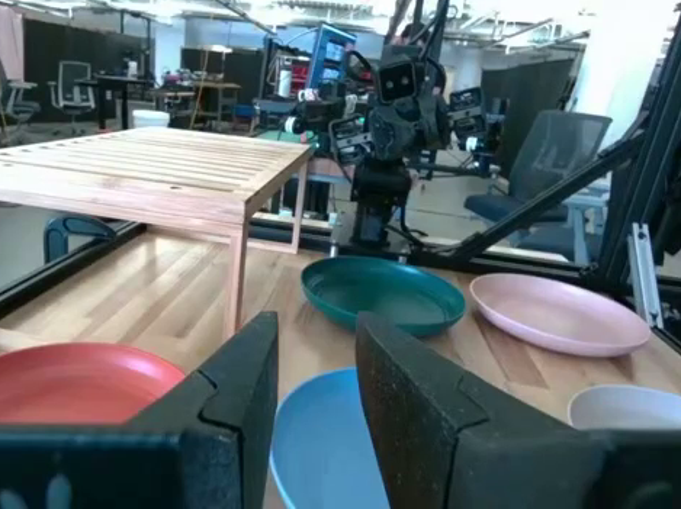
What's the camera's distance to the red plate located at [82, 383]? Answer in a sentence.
Its depth is about 14.7 inches.
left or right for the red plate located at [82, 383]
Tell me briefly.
Confirmed: left.
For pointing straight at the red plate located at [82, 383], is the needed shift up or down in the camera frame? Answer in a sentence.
Camera frame says down.
